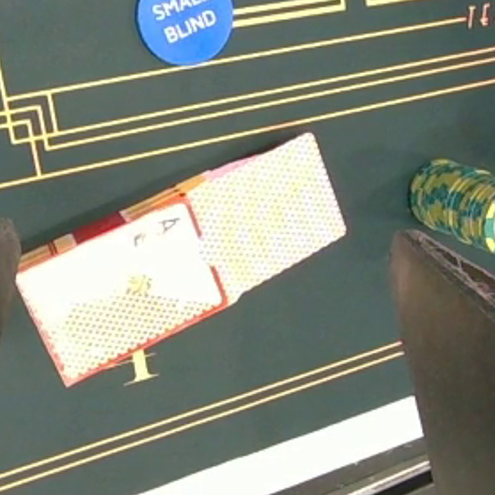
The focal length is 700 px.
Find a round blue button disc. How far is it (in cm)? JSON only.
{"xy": [185, 7], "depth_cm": 34.2}
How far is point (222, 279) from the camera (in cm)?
35.8
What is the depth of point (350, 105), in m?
0.39
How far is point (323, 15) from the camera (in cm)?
37.1
